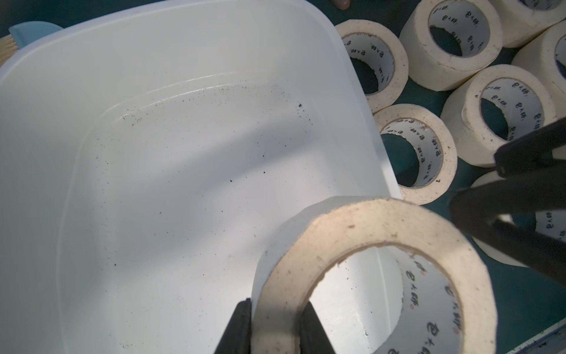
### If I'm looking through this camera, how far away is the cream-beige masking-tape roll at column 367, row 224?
3.0 in

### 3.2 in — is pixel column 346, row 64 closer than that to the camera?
no

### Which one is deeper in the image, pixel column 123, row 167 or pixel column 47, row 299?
pixel column 123, row 167

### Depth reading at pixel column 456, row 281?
3.2 in

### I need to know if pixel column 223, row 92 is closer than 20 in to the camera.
yes

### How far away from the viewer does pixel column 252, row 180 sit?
9.8 in

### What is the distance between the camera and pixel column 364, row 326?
9.1 in

